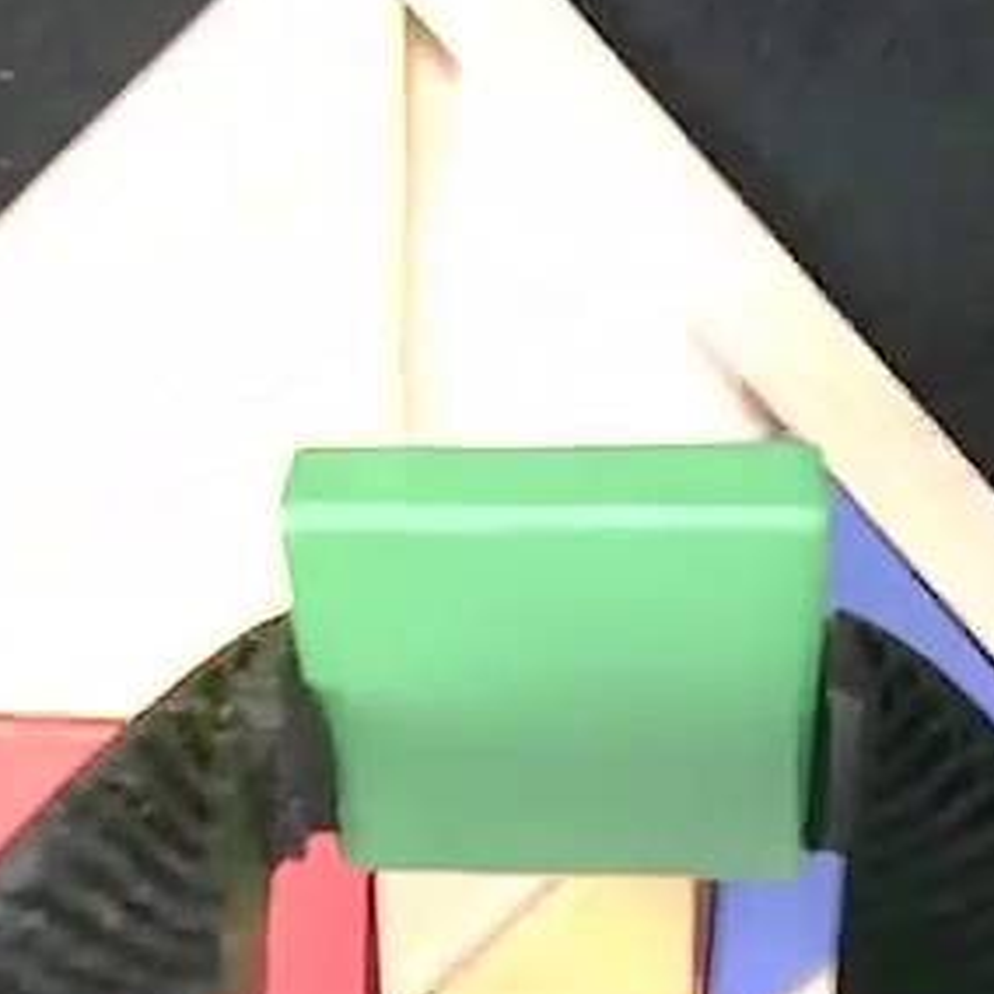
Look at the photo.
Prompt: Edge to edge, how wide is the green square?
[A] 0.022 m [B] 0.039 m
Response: B

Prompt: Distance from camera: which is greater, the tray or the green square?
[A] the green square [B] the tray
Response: B

